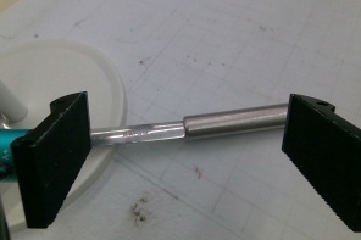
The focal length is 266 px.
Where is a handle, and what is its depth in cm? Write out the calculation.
Pixel: (235, 120)
Edge pixels: (235, 109), (237, 131)
Size in the image = √((237 - 235)² + (131 - 109)²) = 22 px
Physical size ≈ 1.9 cm
Distance from the camera = focal length × physical size / size in the image = 266 × 1.9 / 22 = 23.0 cm
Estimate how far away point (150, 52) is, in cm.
30.7
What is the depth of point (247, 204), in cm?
20.0
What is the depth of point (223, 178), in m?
0.213
